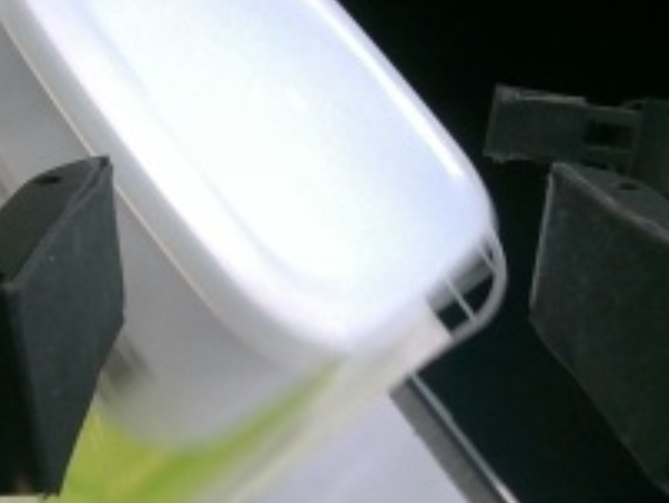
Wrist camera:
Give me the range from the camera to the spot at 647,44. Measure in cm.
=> The spot at 647,44 sits about 124.9 cm away.
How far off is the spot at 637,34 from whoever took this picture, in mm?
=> It's roughly 1251 mm from the lens.
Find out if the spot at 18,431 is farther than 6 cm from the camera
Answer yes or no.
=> yes
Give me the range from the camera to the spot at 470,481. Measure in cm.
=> The spot at 470,481 sits about 66.0 cm away.
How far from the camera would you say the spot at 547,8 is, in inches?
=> Somewhere near 50.3 in.
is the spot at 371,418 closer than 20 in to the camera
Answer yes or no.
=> no
